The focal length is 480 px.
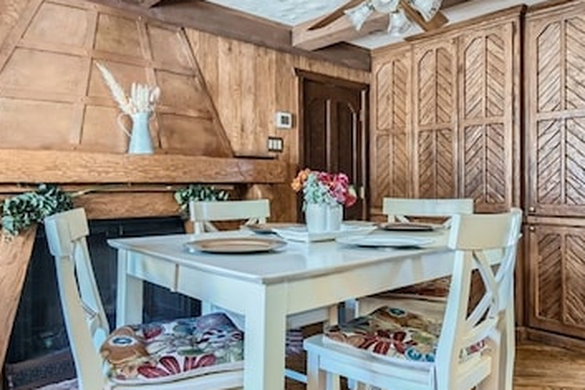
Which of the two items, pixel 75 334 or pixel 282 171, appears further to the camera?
pixel 282 171

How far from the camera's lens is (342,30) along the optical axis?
3.63 metres

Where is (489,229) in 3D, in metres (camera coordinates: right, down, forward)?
(0.57, 0.10, 1.41)

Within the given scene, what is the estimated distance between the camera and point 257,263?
150 cm

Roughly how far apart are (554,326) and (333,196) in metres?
2.36

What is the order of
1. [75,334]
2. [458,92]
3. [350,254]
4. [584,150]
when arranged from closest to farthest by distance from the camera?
[75,334], [350,254], [584,150], [458,92]

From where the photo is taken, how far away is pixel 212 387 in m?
1.43

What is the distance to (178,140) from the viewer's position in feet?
10.6

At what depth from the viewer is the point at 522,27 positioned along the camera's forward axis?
354 centimetres

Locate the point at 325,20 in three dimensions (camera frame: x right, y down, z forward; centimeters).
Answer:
(18, -97, 267)

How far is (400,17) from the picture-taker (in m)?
2.24

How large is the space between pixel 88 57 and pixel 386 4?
1.79 meters

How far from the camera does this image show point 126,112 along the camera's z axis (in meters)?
2.90

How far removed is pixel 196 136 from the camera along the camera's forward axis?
3.33 meters

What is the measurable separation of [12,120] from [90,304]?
1402 millimetres

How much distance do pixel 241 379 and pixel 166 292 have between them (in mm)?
1997

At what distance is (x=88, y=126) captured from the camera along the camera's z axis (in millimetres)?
2817

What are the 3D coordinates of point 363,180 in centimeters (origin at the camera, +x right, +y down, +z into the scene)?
(67, -14, 458)

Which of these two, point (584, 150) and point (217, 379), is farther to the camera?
point (584, 150)

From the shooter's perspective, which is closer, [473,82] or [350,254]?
[350,254]

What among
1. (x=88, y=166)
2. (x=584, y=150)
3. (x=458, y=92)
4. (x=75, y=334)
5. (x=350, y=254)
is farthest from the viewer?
(x=458, y=92)

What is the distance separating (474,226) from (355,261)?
0.37 meters

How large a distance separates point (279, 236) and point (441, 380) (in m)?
0.88
